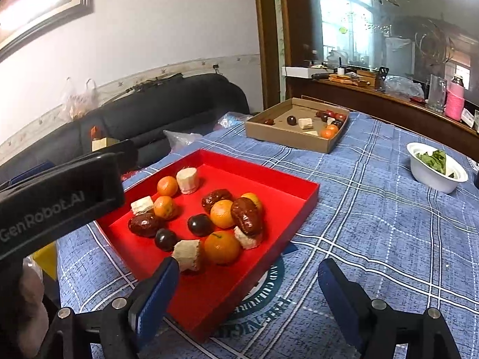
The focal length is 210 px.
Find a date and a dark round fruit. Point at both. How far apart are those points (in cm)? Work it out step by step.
Date: at (244, 211), depth ~ 22.6 cm
Dark round fruit: at (199, 223), depth ~ 24.9 cm
Difference across the image ~ 5.6 cm
Depth difference = 24.9 - 22.6 = 2.3 cm
Straight-line distance = sqrt(difference across the image**2 + depth difference**2) = sqrt(5.6**2 + 2.3**2) = 6.1 cm
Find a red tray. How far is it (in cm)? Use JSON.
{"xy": [207, 296], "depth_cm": 19.2}
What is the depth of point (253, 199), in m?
0.262
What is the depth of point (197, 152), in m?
0.382
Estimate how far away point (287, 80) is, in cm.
114.9
